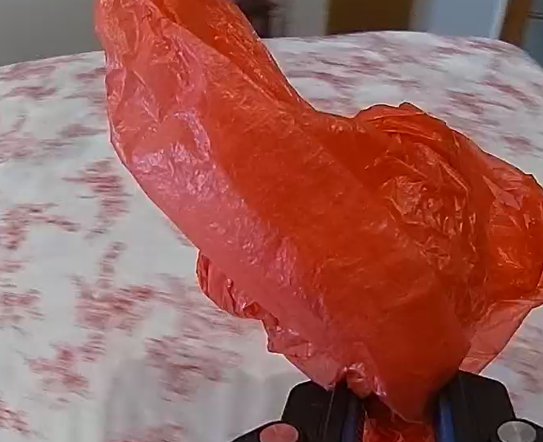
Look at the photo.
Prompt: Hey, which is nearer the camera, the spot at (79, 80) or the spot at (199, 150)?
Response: The spot at (199, 150).

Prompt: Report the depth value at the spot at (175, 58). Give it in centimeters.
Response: 8.9 centimetres.

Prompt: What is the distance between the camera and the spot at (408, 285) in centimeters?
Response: 8.1 centimetres.

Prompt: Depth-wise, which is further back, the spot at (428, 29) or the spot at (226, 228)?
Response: The spot at (428, 29).

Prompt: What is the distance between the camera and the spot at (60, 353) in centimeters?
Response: 20.8 centimetres.

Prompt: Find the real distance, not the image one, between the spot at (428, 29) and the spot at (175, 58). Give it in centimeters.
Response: 91.6 centimetres.

